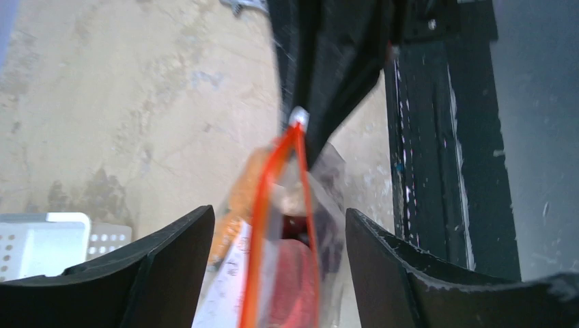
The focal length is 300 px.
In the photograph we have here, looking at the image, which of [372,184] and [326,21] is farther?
[372,184]

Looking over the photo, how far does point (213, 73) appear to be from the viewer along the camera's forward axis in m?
0.46

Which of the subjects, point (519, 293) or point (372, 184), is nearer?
point (519, 293)

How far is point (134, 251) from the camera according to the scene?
8.7cm

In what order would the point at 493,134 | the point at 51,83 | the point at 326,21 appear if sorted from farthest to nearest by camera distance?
1. the point at 51,83
2. the point at 493,134
3. the point at 326,21

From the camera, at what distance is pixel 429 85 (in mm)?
375

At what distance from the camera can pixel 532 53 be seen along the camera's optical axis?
35.5cm

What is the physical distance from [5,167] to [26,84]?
15.7cm

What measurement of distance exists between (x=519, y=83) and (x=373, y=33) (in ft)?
1.03

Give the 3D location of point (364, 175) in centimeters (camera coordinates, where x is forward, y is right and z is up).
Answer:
(37.4, 9.0, -1.4)

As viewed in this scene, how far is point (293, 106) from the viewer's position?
168 mm

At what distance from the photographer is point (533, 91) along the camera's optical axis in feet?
1.13

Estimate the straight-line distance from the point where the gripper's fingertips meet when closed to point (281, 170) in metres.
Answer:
0.03

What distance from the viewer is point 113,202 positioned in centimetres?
44.1

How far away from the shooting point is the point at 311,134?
0.557 ft

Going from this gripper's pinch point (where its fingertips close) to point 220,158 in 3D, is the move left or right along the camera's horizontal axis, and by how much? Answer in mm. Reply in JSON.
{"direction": "left", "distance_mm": 96}

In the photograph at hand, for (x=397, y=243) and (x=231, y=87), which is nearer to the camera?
(x=397, y=243)

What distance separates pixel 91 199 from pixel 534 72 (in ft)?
2.08

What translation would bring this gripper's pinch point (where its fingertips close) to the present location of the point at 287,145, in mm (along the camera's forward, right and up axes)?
(22, 4, 36)

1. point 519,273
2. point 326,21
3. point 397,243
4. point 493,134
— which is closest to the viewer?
point 397,243

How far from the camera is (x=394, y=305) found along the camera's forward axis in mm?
78

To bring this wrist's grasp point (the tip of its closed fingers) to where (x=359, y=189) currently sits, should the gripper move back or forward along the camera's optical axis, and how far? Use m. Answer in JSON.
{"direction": "forward", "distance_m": 0.223}

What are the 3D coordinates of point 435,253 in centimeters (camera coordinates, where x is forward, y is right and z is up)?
(33.3, 16.2, -10.1)

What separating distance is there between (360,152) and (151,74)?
14.20 inches

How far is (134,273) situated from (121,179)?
17.11 inches

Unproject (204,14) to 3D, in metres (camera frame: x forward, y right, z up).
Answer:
(0.486, -0.148, 0.251)

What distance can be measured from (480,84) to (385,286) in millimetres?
367
